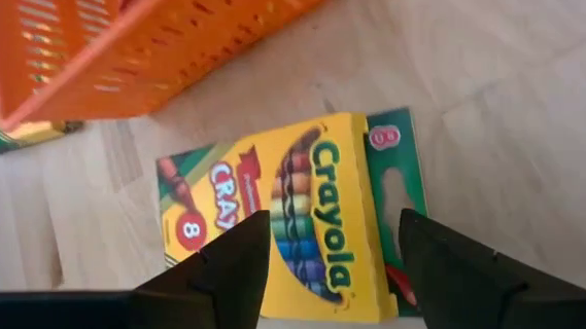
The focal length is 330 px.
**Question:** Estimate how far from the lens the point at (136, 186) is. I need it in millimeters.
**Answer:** Approximately 184 mm.

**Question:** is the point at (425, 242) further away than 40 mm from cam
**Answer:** Yes.

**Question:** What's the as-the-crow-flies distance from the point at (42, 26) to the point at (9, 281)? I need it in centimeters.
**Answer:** Approximately 20.4 cm.

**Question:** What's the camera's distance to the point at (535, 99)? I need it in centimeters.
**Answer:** Approximately 9.6 cm.

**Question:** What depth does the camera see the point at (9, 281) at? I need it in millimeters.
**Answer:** Approximately 251 mm.

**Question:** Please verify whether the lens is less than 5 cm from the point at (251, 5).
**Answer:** No.

